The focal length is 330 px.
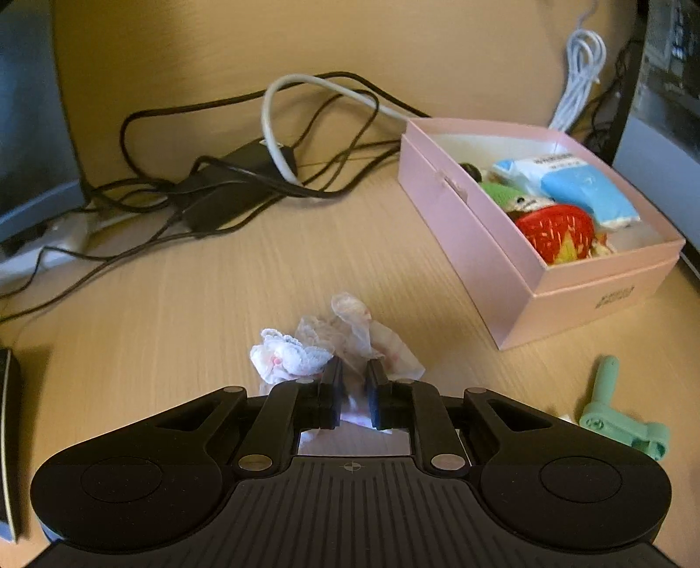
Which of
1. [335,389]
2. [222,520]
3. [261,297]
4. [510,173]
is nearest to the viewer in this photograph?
[222,520]

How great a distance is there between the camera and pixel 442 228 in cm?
23.2

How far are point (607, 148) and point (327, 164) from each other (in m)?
0.358

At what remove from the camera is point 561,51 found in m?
0.262

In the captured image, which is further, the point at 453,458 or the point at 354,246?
the point at 354,246

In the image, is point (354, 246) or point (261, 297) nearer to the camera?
point (261, 297)

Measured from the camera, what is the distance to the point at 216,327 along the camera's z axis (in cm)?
19.2

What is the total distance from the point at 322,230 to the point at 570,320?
0.634 feet

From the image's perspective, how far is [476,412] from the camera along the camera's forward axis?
8.0cm

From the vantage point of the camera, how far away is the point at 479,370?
0.575 feet

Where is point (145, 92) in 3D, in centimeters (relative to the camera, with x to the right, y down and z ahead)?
(-18.4, -17.7, 21.0)

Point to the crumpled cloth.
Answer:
(337, 345)

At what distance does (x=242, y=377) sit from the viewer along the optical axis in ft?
0.560

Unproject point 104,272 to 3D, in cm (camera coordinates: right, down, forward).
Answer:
(-21.1, -1.6, 22.4)

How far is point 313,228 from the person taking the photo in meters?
0.257

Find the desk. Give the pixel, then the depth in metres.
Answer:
(175,314), 0.198 metres

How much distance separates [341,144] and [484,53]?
194 millimetres

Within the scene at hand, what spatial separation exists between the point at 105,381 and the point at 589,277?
294mm

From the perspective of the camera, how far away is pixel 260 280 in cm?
22.0
